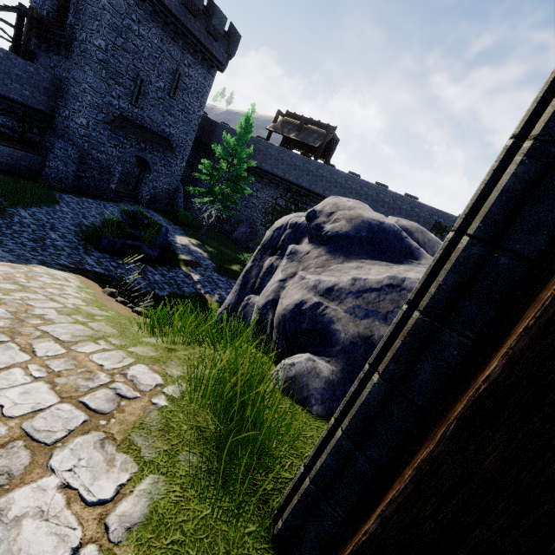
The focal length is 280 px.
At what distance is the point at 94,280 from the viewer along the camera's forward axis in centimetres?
824

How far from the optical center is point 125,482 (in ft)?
4.95

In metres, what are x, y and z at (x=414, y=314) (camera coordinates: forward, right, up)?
(1.23, 0.61, -0.16)

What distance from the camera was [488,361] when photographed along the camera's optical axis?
3.21ft

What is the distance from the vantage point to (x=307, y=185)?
26.1m

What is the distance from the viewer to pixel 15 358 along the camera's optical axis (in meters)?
2.16

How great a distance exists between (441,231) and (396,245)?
19945mm

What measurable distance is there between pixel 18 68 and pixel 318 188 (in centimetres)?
2239

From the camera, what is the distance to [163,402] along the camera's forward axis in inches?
81.7

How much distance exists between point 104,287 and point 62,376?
7.22 meters

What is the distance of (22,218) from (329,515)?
16.5 m

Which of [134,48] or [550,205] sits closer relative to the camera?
[550,205]

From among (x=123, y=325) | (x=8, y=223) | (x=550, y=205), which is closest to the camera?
(x=550, y=205)

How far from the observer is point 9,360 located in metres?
2.13

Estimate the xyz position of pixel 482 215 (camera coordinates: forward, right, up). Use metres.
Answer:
(1.09, 0.81, 0.24)

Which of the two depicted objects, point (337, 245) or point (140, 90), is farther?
point (140, 90)

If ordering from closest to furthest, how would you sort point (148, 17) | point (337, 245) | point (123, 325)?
point (123, 325) < point (337, 245) < point (148, 17)

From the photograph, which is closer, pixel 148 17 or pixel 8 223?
pixel 8 223

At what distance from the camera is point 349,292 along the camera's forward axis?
343 centimetres

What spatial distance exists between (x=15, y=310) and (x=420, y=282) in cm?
398

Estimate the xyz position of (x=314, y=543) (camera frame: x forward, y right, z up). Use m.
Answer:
(1.44, 0.19, -1.38)

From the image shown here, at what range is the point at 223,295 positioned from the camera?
14.7 meters

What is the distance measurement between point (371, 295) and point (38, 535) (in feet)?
10.8
